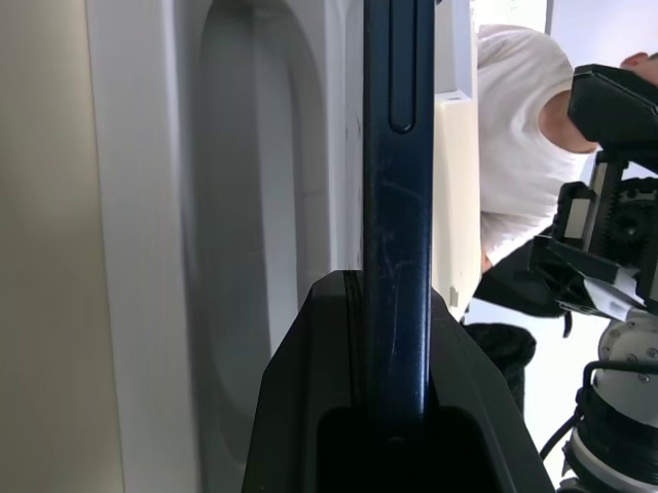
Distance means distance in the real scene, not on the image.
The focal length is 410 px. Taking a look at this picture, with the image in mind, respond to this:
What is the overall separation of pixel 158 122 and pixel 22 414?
0.064m

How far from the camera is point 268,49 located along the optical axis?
4.59 inches

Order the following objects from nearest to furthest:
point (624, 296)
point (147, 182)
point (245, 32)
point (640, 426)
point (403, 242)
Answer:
point (403, 242), point (147, 182), point (245, 32), point (624, 296), point (640, 426)

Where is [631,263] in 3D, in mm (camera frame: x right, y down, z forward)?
(129, 5, 170)

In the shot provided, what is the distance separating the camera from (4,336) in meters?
0.074

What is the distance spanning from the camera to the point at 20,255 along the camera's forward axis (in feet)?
0.250

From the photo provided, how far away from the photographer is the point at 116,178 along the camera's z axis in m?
0.082

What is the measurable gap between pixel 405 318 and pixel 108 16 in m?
0.080

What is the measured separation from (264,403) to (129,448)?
51 mm

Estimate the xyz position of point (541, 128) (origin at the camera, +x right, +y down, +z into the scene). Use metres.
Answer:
(0.440, -0.253, 0.827)

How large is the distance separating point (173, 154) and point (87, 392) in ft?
0.181

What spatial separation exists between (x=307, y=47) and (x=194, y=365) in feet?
0.301

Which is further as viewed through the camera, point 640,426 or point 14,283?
point 640,426

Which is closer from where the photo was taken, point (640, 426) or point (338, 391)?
point (338, 391)

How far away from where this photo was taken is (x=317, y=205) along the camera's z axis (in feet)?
0.426

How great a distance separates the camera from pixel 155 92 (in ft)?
0.251

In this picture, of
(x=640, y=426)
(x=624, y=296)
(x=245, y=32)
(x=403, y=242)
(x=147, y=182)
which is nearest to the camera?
(x=403, y=242)

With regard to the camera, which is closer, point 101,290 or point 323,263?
point 101,290

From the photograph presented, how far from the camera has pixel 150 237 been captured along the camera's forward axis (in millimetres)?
82

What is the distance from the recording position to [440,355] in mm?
67

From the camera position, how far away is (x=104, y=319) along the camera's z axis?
0.292ft

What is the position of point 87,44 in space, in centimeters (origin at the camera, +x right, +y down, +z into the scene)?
(-4.9, -4.2, 8.0)

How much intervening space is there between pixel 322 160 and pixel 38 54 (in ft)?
0.241
